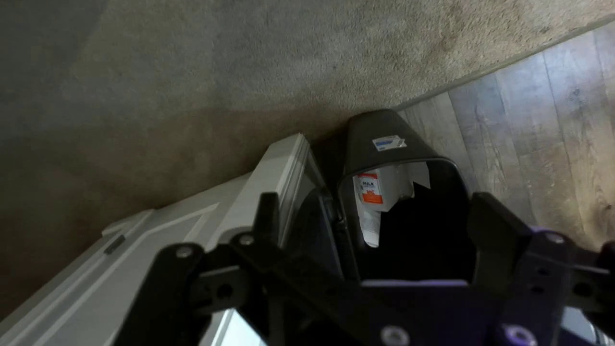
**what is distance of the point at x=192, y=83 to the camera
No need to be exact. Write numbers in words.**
Four feet.

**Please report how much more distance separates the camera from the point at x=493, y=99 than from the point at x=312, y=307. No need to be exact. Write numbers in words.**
Four feet.

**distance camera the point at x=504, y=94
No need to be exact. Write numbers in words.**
Four feet.

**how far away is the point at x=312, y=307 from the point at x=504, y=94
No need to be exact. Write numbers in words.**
Four feet.

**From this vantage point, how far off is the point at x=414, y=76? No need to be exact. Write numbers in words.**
Four feet.

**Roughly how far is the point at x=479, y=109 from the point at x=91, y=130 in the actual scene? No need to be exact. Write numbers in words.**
Five feet.

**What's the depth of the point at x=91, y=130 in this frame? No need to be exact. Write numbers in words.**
Five feet.

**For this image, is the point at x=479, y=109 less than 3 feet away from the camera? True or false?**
False.

